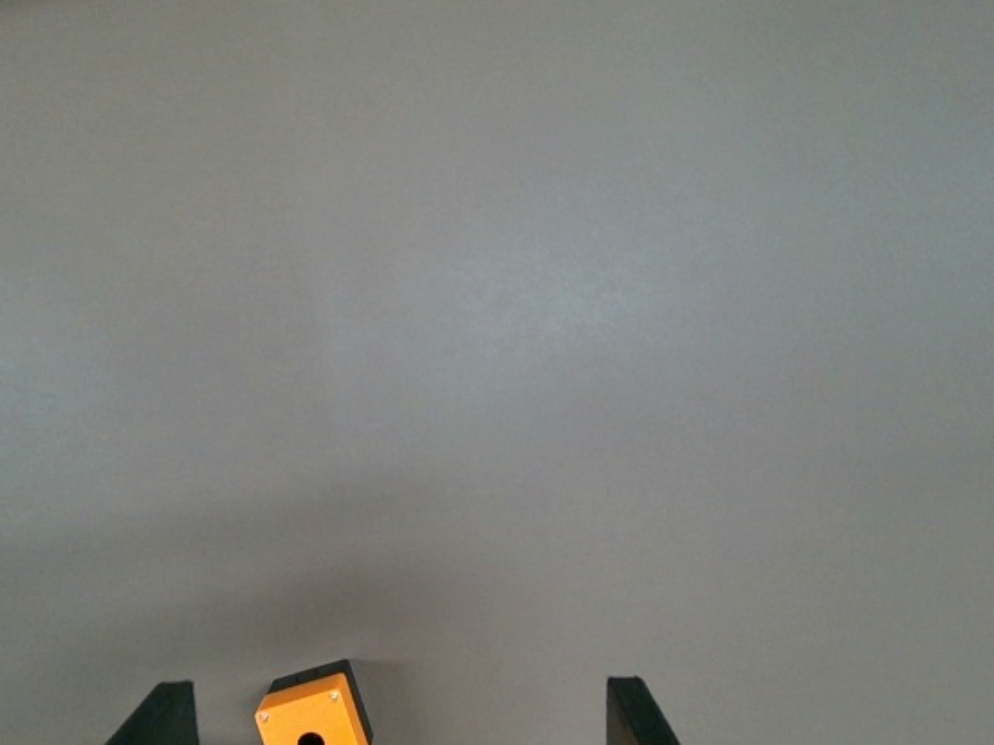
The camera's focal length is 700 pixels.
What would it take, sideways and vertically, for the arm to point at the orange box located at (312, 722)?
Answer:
left by 0.094 m, down by 0.214 m
